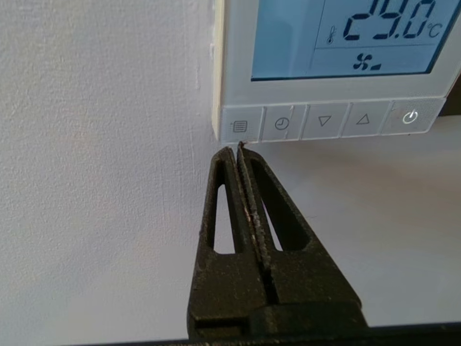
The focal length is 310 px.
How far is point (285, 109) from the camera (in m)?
0.112
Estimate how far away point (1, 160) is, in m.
0.132
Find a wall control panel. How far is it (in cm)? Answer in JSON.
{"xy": [335, 91], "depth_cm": 11.0}
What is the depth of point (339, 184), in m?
0.160
